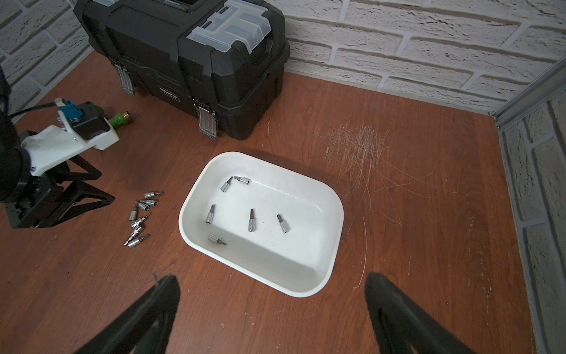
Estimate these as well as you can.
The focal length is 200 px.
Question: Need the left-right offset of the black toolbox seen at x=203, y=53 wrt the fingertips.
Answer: Left by 11.3 centimeters.

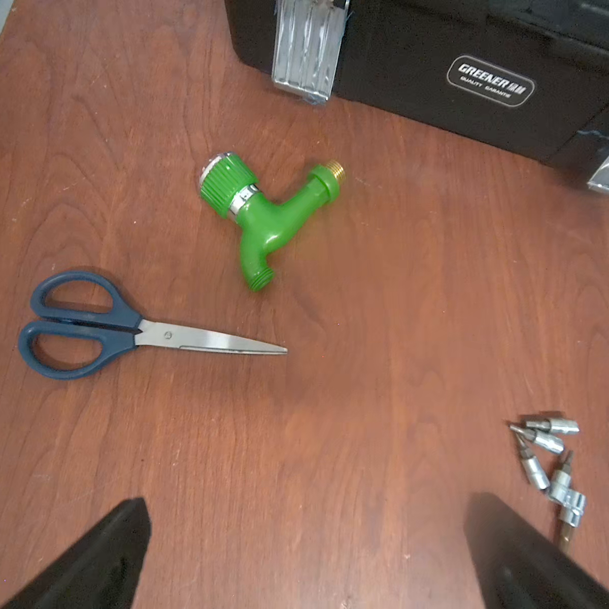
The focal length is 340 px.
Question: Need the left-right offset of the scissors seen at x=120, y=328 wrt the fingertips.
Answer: Left by 12.6 centimeters.

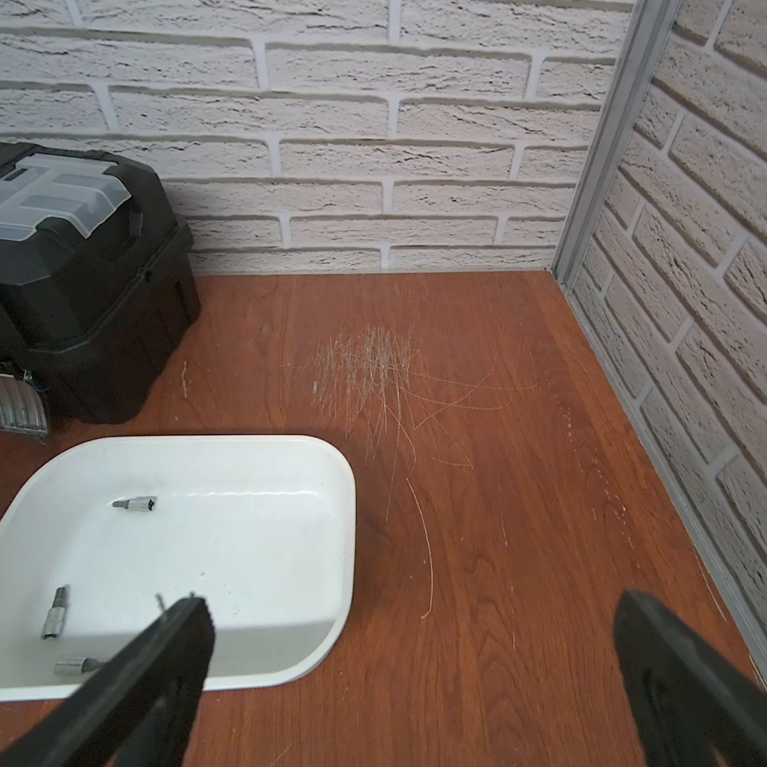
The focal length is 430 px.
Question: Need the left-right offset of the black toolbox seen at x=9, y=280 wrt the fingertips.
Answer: Left by 29.7 centimeters.

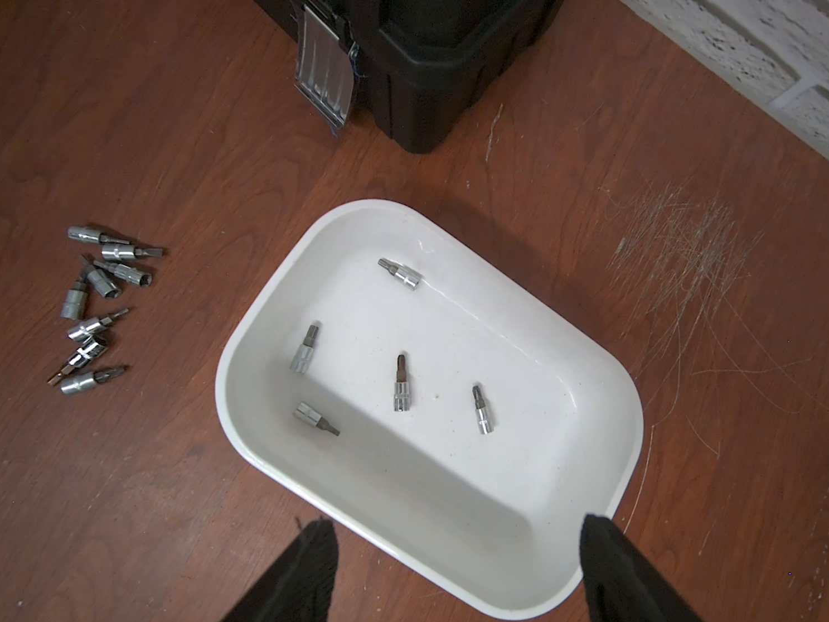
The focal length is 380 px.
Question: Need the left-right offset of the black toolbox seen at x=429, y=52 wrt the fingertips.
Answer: Left by 1.9 centimeters.

